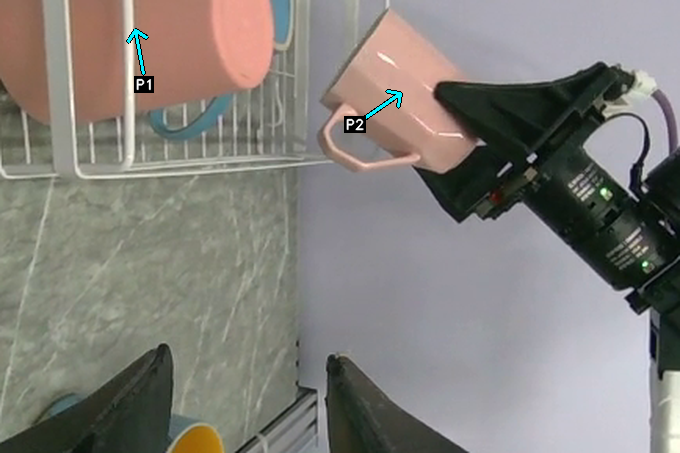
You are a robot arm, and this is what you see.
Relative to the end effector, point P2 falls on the right.
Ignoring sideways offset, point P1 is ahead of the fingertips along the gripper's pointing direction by 19 centimeters.
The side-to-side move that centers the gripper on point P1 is 6 centimeters left.
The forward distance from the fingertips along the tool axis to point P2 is 30 centimeters.
